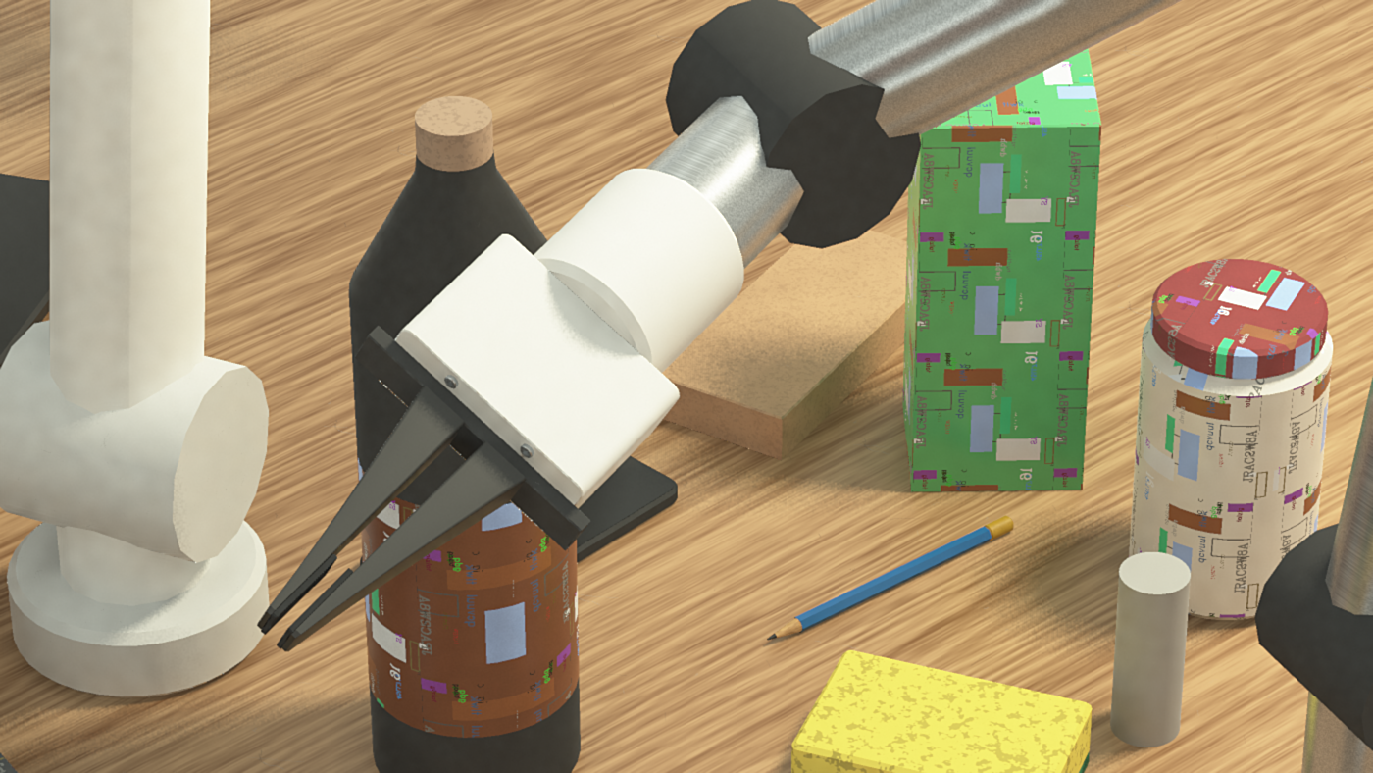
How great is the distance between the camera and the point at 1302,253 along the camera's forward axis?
2.327 meters

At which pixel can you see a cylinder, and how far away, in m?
(1149, 648), 1.979 m

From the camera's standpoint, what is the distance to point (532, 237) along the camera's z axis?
73.23 inches

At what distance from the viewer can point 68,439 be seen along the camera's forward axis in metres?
1.989

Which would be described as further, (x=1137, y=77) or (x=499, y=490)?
(x=1137, y=77)

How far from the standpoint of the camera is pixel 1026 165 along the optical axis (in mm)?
2064

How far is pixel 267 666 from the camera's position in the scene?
6.750 feet

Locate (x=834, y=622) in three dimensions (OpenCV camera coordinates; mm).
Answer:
(65, 103, 2082)

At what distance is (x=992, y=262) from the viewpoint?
6.864 feet

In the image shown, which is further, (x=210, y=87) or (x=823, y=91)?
(x=210, y=87)

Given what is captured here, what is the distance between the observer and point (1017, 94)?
2075 mm

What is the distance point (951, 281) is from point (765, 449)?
14.1 cm

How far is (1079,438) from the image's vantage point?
7.042ft

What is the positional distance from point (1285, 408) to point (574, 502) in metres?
0.529

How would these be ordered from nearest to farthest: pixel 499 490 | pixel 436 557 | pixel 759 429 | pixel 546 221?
pixel 499 490
pixel 436 557
pixel 759 429
pixel 546 221

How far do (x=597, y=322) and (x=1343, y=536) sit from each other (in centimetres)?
32.8

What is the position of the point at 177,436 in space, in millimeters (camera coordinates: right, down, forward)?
(-211, 21, 1973)

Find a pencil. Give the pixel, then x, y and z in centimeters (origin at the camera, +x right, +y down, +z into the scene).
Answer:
(896, 577), at (9.3, 8.4, 209.9)

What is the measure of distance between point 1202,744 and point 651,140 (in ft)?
1.791
